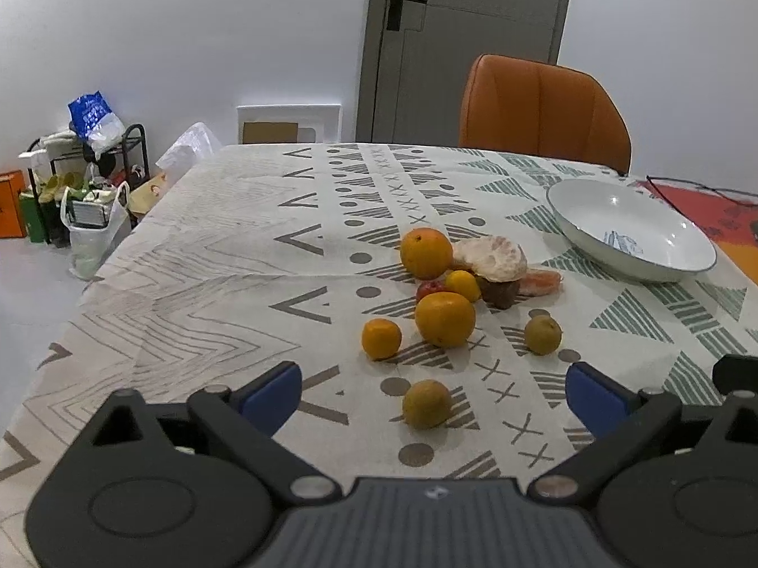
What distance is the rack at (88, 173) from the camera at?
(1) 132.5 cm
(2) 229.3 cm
1
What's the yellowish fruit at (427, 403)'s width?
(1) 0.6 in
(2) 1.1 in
2
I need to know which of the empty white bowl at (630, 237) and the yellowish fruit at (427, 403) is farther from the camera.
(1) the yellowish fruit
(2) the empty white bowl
2
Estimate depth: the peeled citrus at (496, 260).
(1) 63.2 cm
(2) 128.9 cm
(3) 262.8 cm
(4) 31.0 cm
4
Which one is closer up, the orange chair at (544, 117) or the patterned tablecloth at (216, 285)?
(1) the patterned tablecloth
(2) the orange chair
1
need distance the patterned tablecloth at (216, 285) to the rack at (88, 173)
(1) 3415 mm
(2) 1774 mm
2
